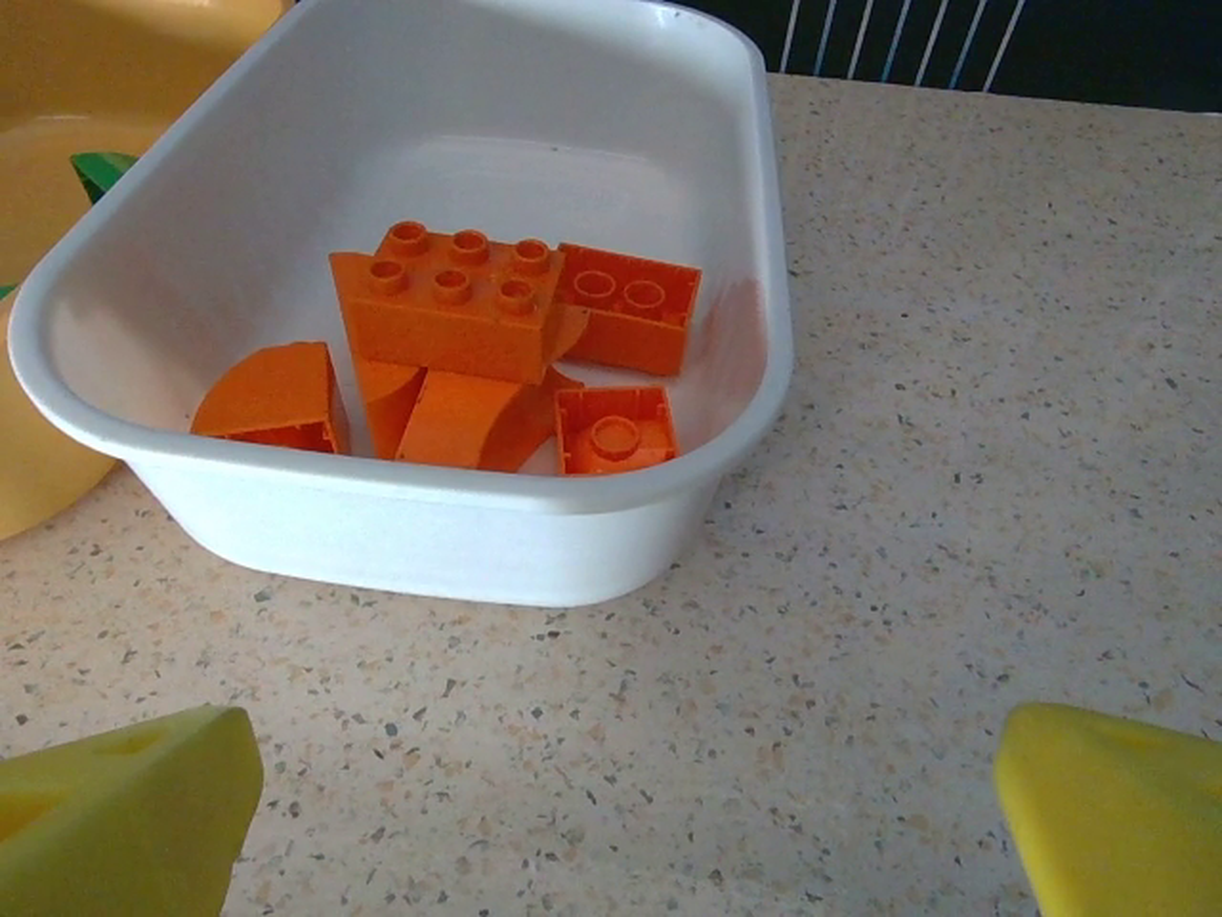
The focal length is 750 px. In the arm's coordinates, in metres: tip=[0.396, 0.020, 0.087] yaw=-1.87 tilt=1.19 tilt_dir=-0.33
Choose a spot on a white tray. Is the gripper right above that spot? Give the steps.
White tray: at (461, 518)
Going straight down, the gripper lands at: (599, 890)
Gap right in the picture ≈ -0.029 m
Gap up in the picture ≈ 0.050 m
Picture right, in the arm's axes = (cos(yaw), sin(yaw)) = (cos(-1.87), sin(-1.87)) = (-0.295, -0.956)
Picture up, in the arm's axes = (-sin(yaw), cos(yaw)) = (0.956, -0.295)
Move = gap right * picture right + gap up * picture up = -0.029 * (-0.295, -0.956) + 0.050 * (0.956, -0.295) = (0.056, 0.013) m
Goal = tip + move = (0.396, 0.020) + (0.056, 0.013) = (0.452, 0.033) m
Distance to move = sqrt(0.056^2 + 0.013^2) = 0.057 m
Lined up (within 0.02 m)? 0.057 >= 0.02, so no
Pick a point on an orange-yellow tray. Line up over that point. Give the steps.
Orange-yellow tray: at (77, 79)
Going straight down, the gripper lands at: (599, 890)
Gap right in the picture ≈ -0.218 m
Gap up in the picture ≈ 0.284 m
Picture right, in the arm's axes = (cos(yaw), sin(yaw)) = (cos(-1.87), sin(-1.87)) = (-0.295, -0.956)
Picture up, in the arm's axes = (-sin(yaw), cos(yaw)) = (0.956, -0.295)
Move = gap right * picture right + gap up * picture up = -0.218 * (-0.295, -0.956) + 0.284 * (0.956, -0.295) = (0.336, 0.125) m
Goal = tip + move = (0.396, 0.020) + (0.336, 0.125) = (0.732, 0.145) m
Distance to move = sqrt(0.336^2 + 0.125^2) = 0.358 m
Lined up before moving (within 0.02 m)? 0.358 >= 0.02, so no
